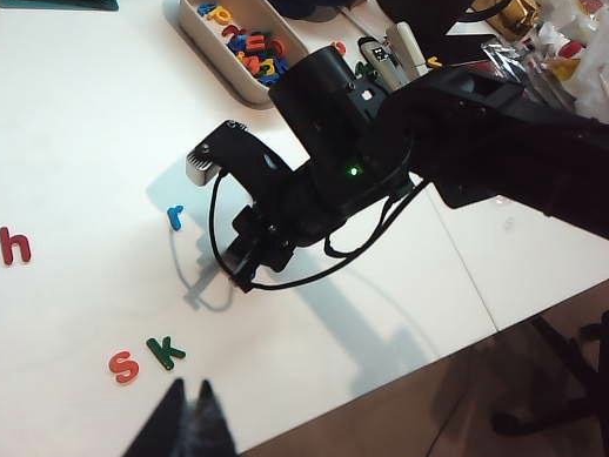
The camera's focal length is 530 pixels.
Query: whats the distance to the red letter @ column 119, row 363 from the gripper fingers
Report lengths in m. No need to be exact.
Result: about 0.37 m
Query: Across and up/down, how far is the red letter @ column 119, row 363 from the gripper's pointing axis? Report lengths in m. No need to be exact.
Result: left: 0.09 m, then down: 0.26 m
